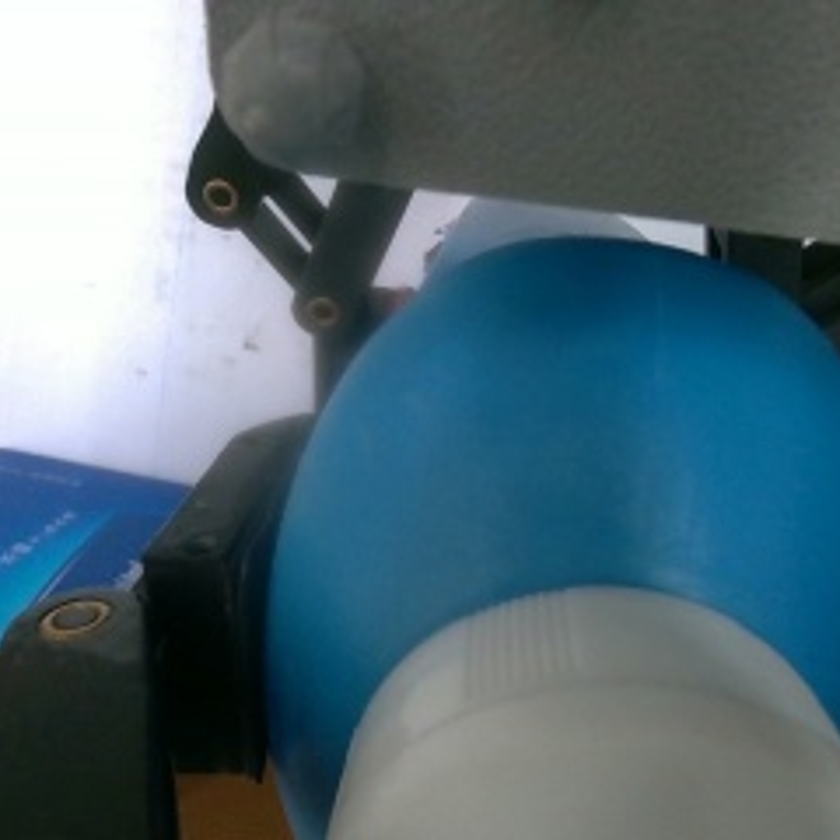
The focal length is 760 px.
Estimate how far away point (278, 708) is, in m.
0.076
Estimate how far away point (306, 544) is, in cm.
7.4
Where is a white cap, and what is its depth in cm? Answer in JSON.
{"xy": [589, 715], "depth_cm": 4.9}
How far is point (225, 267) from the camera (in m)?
0.363
